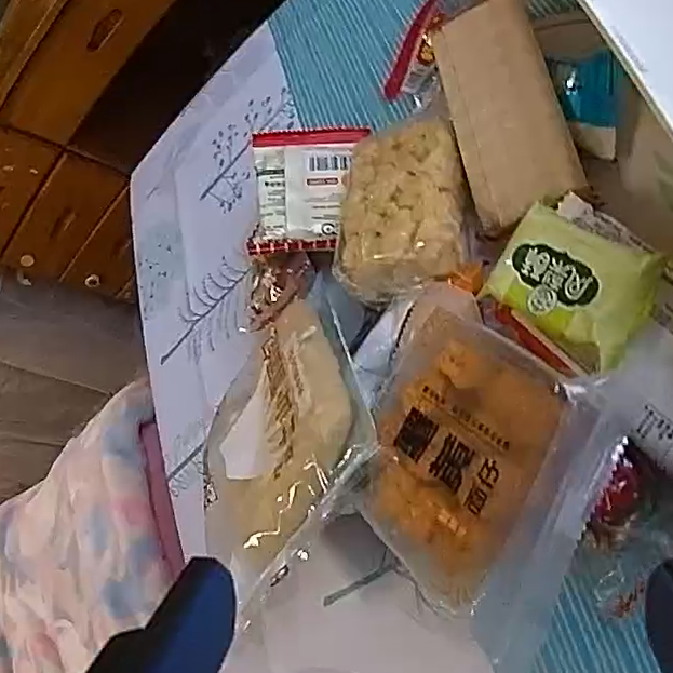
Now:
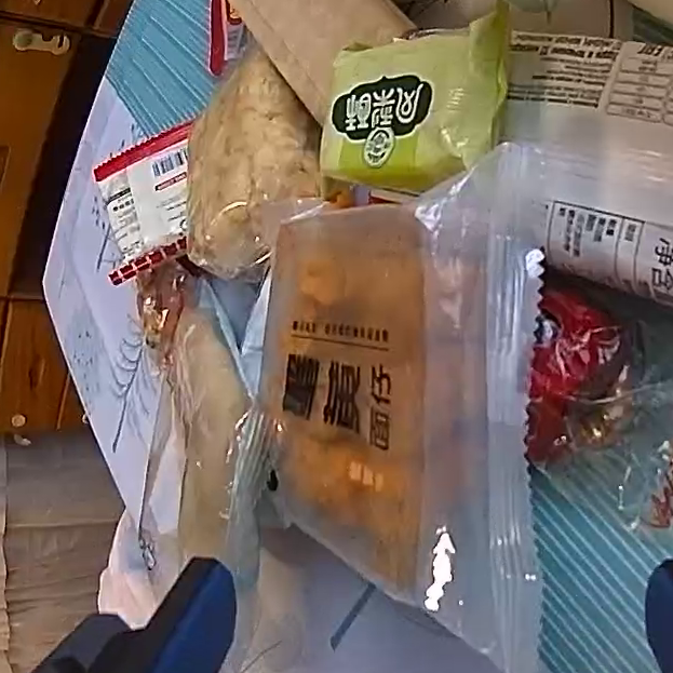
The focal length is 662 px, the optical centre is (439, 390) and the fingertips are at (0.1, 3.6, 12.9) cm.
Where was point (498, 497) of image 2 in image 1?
[542, 575]
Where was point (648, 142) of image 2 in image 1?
out of view
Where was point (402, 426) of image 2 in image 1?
[495, 505]
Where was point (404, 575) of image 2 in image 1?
[461, 596]
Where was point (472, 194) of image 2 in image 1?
[603, 390]
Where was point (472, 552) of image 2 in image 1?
[511, 600]
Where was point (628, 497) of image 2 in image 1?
[602, 588]
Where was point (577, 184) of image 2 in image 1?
[663, 398]
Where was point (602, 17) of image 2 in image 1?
out of view
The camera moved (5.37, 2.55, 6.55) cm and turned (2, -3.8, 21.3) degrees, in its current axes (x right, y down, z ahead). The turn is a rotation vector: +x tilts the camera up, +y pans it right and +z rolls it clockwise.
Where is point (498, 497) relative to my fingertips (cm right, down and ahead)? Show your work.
In image 1: (542, 575)
Lens distortion: small
Corrected for the turn = (542, 575) rotated by (-2, 3.8, -21.3) degrees = (654, 543)
Shift in x = 654 − 498 = 156 px
Pixels from centre = 654 − 439 = 215 px
Depth = (focal length × move right − pixels from centre × move ahead) ÷ shift = (662 × 5.37 − 215 × 6.55) ÷ 156 = (3554.94 − 1408.25) ÷ 156 = 2146.69 ÷ 156 = 13.8 cm
Right of the camera = (x − centre x) × depth ÷ focal length = (498 − 439) × 13.8 ÷ 662 = 1.2 cm
Down from the camera = (y − centre y) × depth ÷ focal length = (497 − 390) × 13.8 ÷ 662 = 2.2 cm
Offset = (right, down, depth) − fingertips = (1.2, 2.2, 13.8) − (0.1, 3.6, 12.9) = (1.1, -1.4, 0.9) cm
Would the fingertips close on that exact spot? maybe
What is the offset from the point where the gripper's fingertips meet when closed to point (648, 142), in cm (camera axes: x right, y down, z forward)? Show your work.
In image 1: out of view, so can't triangulate
Estimated depth ≈ 12.7 cm
Right of the camera ≈ 4.4 cm
Down from the camera ≈ -5.2 cm
Offset = (right, down, depth) − fingertips = (4.4, -5.2, 12.7) − (0.1, 3.6, 12.9) = (4.3, -8.8, -0.2) cm
Would the fingertips close on that exact spot? no
